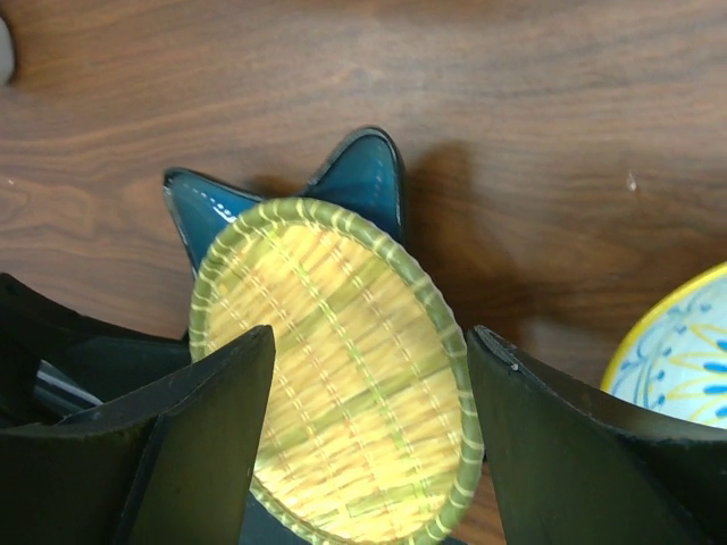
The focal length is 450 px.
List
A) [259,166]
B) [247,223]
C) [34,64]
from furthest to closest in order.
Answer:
[34,64] > [259,166] > [247,223]

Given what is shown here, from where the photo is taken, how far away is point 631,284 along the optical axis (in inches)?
7.00

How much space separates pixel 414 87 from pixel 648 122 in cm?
9.6

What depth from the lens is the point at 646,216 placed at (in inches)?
6.66

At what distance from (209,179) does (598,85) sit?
0.182 m

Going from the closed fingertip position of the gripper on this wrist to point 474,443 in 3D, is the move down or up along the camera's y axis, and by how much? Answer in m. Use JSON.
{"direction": "down", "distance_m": 0.043}

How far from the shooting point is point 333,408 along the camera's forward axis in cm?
22.5

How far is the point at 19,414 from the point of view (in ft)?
0.705

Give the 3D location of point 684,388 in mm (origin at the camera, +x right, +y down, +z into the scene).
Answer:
(115, 40, 162)

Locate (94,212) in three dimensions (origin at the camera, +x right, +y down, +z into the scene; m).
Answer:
(-0.225, -0.054, 0.358)

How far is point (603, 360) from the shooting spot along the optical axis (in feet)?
0.625

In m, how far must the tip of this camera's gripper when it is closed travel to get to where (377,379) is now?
0.060

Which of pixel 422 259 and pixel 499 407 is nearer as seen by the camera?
pixel 499 407

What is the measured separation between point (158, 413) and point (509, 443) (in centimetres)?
7.6

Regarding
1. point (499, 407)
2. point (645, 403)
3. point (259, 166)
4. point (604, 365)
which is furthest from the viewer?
point (259, 166)

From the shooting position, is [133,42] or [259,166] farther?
[133,42]

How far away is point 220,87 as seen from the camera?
258 mm

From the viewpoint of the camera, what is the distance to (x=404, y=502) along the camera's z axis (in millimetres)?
198

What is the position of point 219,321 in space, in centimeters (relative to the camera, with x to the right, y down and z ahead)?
(-8.6, 2.4, 25.2)

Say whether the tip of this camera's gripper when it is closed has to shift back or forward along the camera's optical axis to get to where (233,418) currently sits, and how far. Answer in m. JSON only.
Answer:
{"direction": "back", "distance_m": 0.044}

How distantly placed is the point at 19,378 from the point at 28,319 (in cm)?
3.0

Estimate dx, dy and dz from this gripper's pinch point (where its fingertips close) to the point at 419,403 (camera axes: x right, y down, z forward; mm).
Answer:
(21, 34, 37)

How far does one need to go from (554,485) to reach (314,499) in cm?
18.6

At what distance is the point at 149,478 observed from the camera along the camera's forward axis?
0.218 feet

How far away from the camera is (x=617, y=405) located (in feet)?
0.271

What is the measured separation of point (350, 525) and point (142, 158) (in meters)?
0.271
